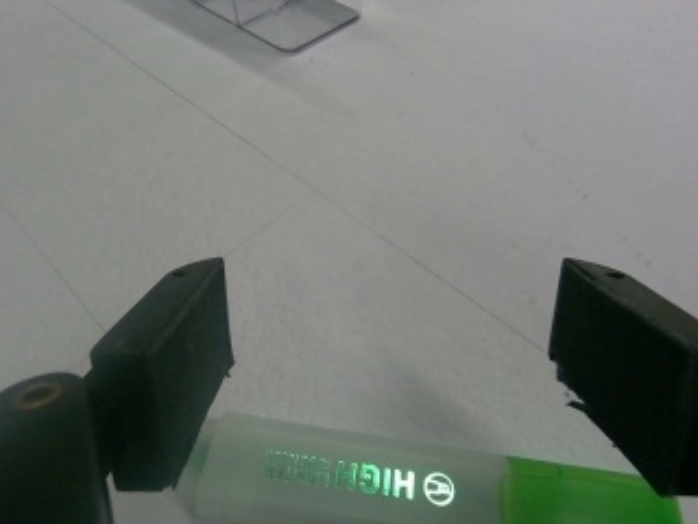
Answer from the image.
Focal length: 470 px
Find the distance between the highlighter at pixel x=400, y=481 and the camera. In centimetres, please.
11.1 cm
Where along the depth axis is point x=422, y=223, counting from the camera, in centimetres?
18.2 cm
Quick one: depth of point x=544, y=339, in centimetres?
15.3 cm
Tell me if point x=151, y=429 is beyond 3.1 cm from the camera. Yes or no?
yes
